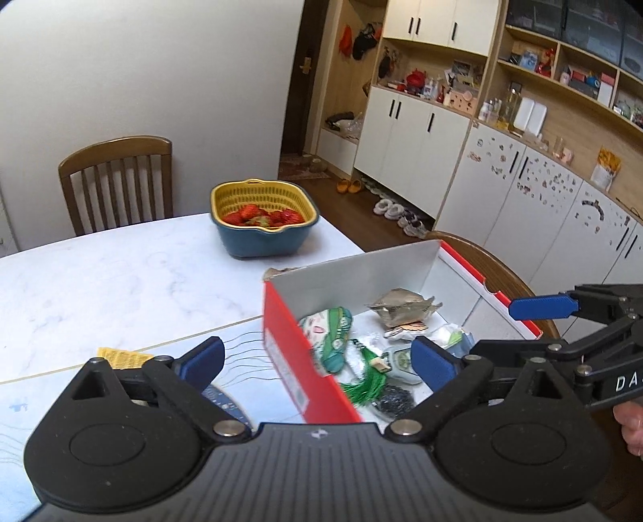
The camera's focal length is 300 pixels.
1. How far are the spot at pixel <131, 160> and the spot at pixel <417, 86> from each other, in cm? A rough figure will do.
I get 229 centimeters.
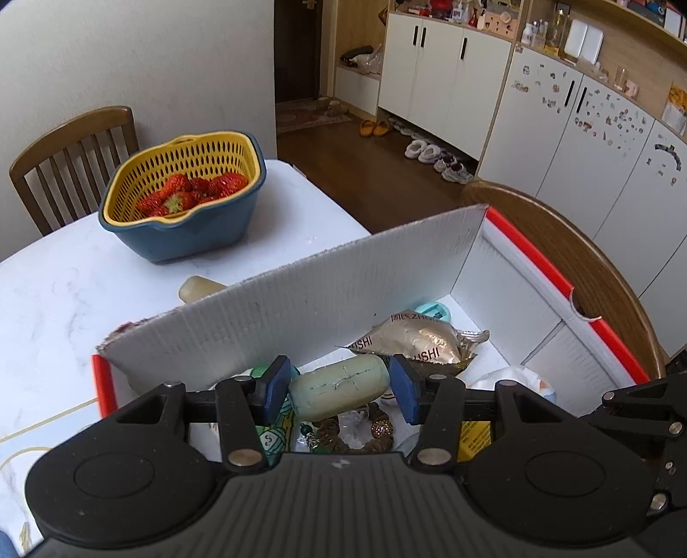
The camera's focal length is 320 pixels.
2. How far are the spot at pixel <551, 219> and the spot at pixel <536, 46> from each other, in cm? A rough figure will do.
I get 154 centimeters.
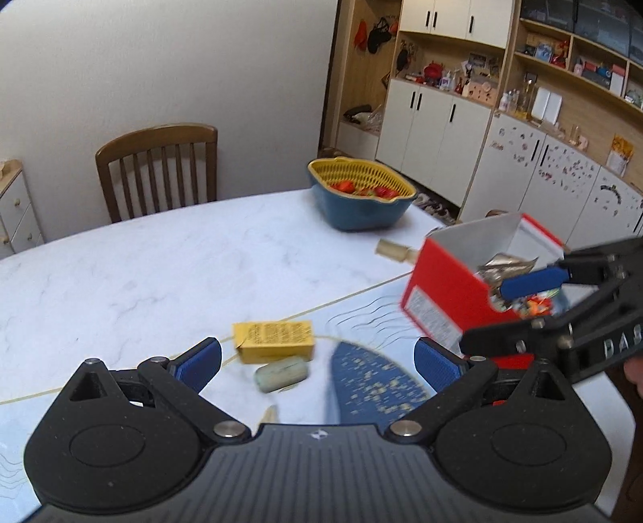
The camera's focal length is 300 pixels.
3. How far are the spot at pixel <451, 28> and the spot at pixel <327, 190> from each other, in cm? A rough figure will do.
I get 218 centimeters.
